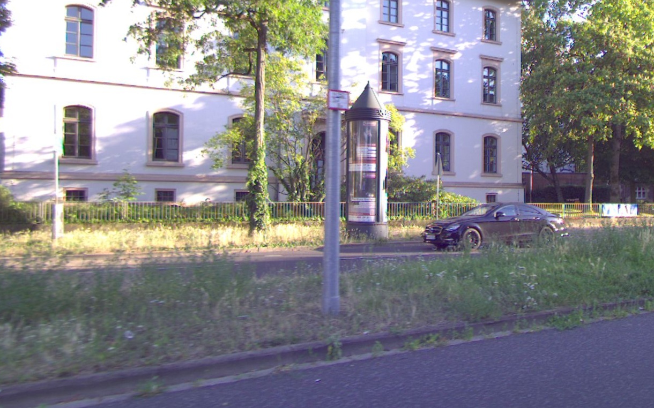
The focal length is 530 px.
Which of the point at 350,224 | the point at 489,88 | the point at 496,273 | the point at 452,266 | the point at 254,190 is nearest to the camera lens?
the point at 496,273

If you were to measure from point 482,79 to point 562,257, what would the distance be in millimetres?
28826

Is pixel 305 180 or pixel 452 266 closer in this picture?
pixel 452 266

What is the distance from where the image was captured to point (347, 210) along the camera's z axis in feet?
61.4

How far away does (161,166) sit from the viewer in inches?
990

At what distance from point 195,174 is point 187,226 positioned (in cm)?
863

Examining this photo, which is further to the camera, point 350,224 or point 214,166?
point 214,166

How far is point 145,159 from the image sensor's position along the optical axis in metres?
24.8

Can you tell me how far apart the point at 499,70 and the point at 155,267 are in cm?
2924

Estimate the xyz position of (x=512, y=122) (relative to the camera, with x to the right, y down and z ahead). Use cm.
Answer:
(1166, -494, 3190)

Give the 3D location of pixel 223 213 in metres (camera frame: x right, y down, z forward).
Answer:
(-3.96, 0.35, 21.53)

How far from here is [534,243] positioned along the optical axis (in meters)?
8.64

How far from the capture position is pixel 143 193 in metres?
24.8

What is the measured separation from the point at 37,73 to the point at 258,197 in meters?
12.6

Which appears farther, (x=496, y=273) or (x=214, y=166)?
(x=214, y=166)

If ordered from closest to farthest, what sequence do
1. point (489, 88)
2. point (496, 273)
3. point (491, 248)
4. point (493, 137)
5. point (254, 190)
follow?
point (496, 273) < point (491, 248) < point (254, 190) < point (493, 137) < point (489, 88)

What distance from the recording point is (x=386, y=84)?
29.2m

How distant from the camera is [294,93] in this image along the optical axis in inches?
935

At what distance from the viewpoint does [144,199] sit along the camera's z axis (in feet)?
81.5

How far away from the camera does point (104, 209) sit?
67.4 ft

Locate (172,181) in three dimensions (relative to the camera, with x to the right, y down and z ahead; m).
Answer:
(-6.90, -1.03, 25.23)

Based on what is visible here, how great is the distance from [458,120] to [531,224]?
22777mm

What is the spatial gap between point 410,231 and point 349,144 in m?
3.72
